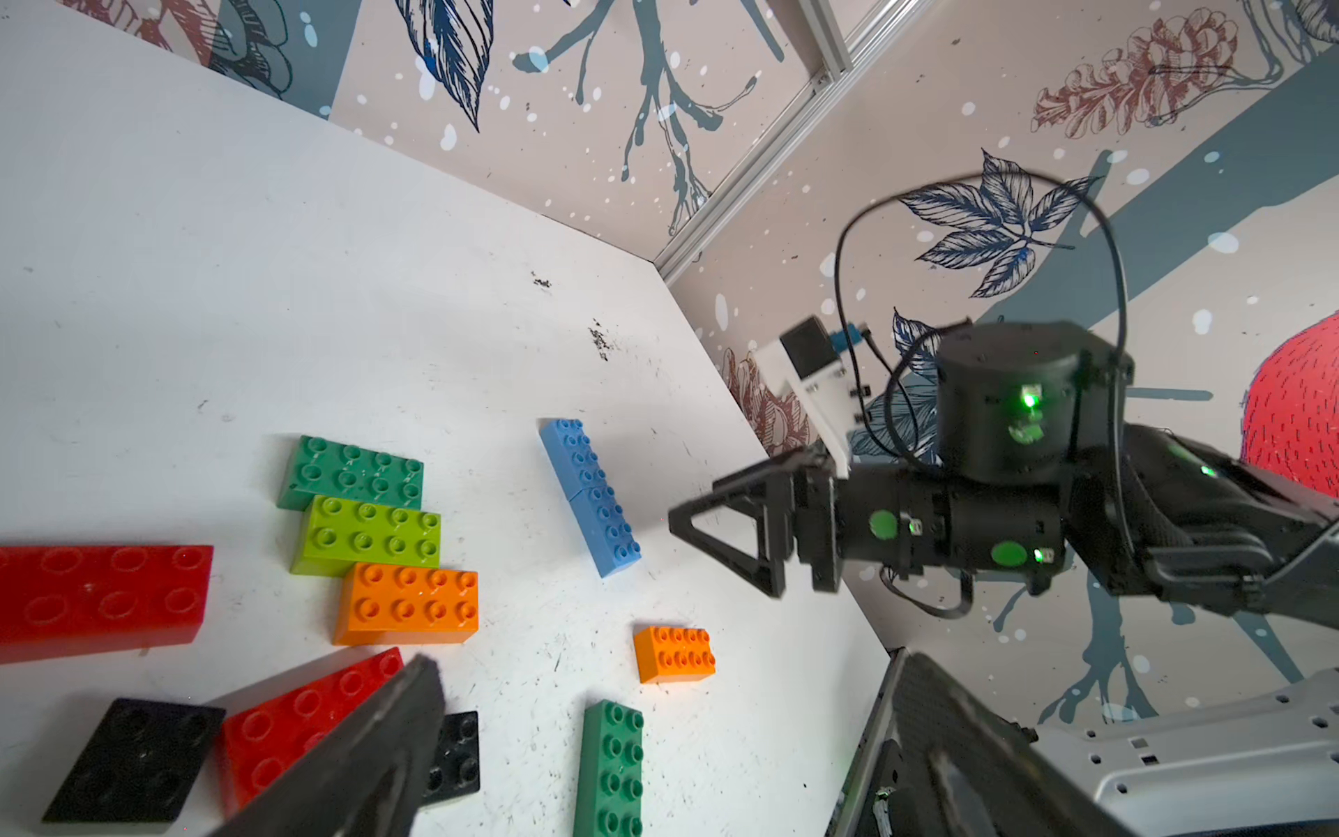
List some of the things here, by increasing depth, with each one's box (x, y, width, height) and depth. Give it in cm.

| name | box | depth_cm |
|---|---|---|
| black toy brick | [43, 698, 182, 125] | 15.4 |
| red toy brick | [220, 648, 183, 169] | 17.4 |
| black toy brick | [421, 711, 60, 95] | 21.2 |
| orange toy brick | [334, 563, 144, 82] | 23.0 |
| lime green toy brick | [291, 496, 150, 81] | 23.4 |
| lime green toy brick | [278, 436, 146, 75] | 24.1 |
| lime green toy brick | [573, 701, 71, 136] | 25.5 |
| orange toy brick | [634, 626, 82, 58] | 33.8 |
| blue toy brick | [570, 485, 71, 93] | 36.6 |
| blue toy brick | [540, 419, 67, 81] | 38.6 |

